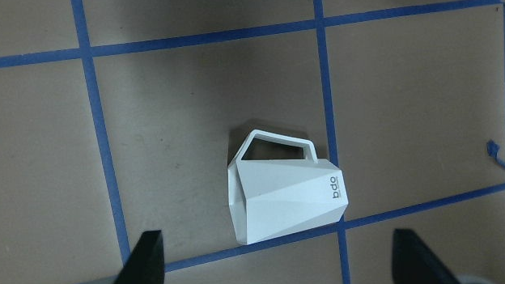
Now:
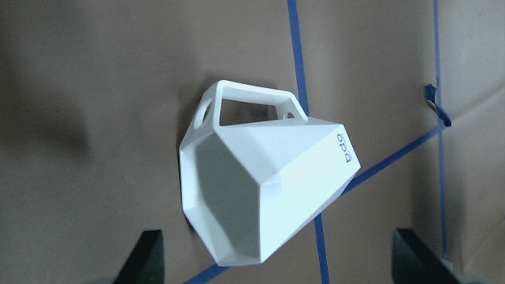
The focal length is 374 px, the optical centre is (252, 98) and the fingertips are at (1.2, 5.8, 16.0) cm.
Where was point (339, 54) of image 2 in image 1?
[373, 112]
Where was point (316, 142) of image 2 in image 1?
[307, 180]
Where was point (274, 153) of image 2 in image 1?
[267, 182]
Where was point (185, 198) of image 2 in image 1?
[229, 198]
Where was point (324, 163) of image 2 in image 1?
[308, 194]
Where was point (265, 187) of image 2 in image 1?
[250, 201]
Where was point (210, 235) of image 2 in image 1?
[236, 224]
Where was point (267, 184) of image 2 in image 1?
[252, 200]
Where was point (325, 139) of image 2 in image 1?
[317, 179]
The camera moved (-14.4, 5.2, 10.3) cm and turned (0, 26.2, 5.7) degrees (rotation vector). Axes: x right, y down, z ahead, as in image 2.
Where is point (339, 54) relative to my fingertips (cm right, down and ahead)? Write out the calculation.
Same point in image 1: (373, 112)
Lens distortion: small
Without the rotation = (373, 112) rotated by (0, -26.2, -5.7) degrees = (199, 108)
Disparity in x = 199 - 339 = -140 px
Pixels from centre = 199 - 252 = -53 px
Depth = (focal length × move right - pixels from centre × move ahead) / disparity = (374 × (-14.4) - (-53) × 10.3) / (-140) = (-5385.6 - (-545.9)) / (-140) = -4839.7 / (-140) = 34.6 cm
Right of the camera = (x - centre x) × depth / focal length = (339 - 252) × 34.6 / 374 = 8.0 cm
Down from the camera = (y - centre y) × depth / focal length = (54 - 98) × 34.6 / 374 = -4.1 cm
Offset = (right, down, depth) - fingertips = (8.0, -4.1, 34.6) - (1.2, 5.8, 16.0) = (6.8, -9.9, 18.6) cm
If I closed now, would that point be between the fingertips? no
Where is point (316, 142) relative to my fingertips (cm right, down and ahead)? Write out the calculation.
Same point in image 1: (307, 180)
Lens distortion: small
Without the rotation = (307, 180) rotated by (0, -26.2, -5.7) degrees = (140, 186)
Disparity in x = 140 - 316 = -176 px
Pixels from centre = 140 - 252 = -112 px
Depth = (focal length × move right - pixels from centre × move ahead) / disparity = (374 × (-14.4) - (-112) × 10.3) / (-176) = (-5385.6 - (-1153.6)) / (-176) = -4232 / (-176) = 24.0 cm
Right of the camera = (x - centre x) × depth / focal length = (316 - 252) × 24.0 / 374 = 4.1 cm
Down from the camera = (y - centre y) × depth / focal length = (142 - 98) × 24.0 / 374 = 2.8 cm
Offset = (right, down, depth) - fingertips = (4.1, 2.8, 24.0) - (1.2, 5.8, 16.0) = (2.9, -3.0, 8.0) cm
If I closed now, would that point be between the fingertips? no
